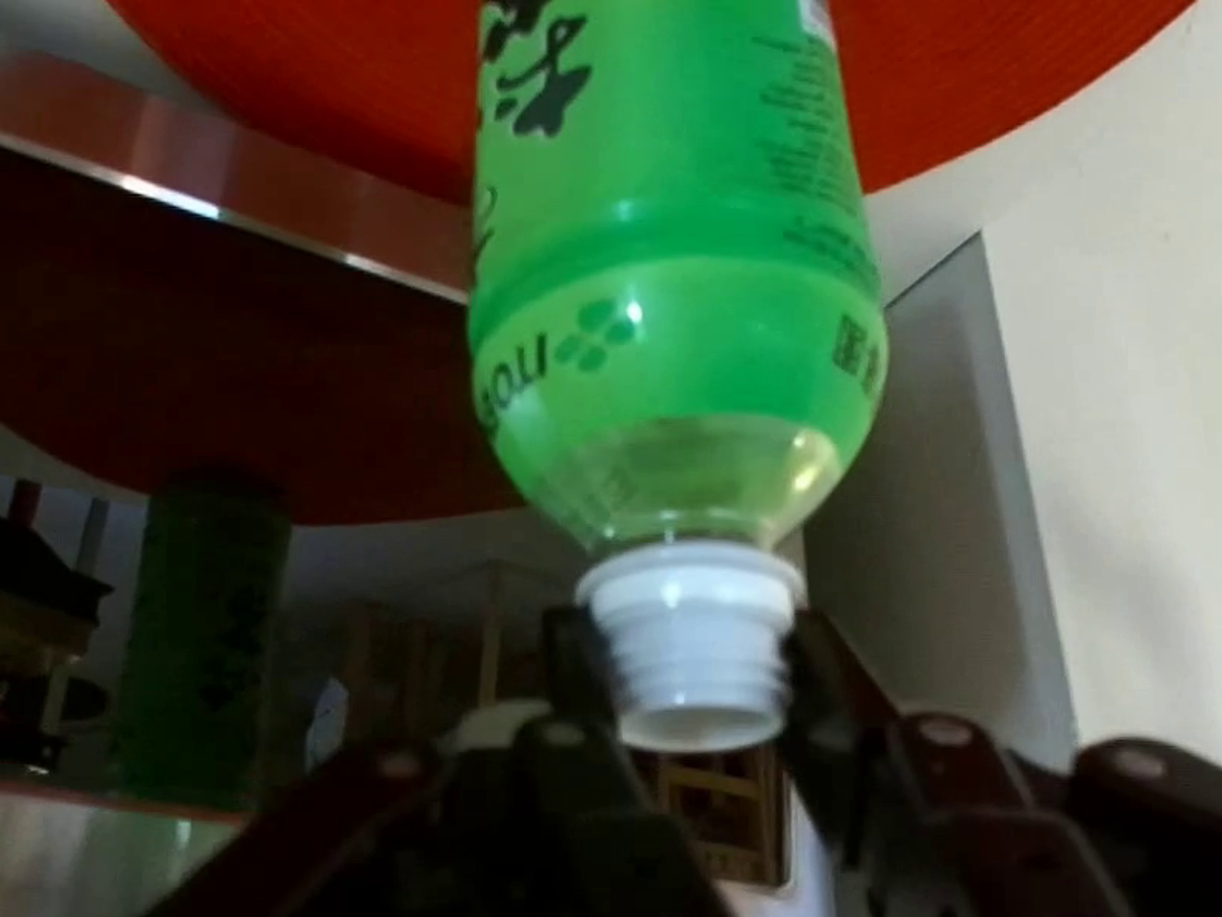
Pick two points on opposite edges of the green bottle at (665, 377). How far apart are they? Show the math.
True size ~ 6.1 cm
Endpoints: (470, 377), (885, 377)
Apparent size = 885 - 470 = 415 px
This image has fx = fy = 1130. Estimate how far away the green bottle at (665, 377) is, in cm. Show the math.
Depth = focal length * true size / apparent size = 1130 * 6.1 / 415 = 16.6 cm
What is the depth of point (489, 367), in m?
0.171
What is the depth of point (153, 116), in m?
0.383
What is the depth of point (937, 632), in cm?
45.1
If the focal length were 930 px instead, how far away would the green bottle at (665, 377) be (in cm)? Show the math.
Depth = focal length * true size / apparent size = 930 * 6.1 / 415 = 13.7 cm
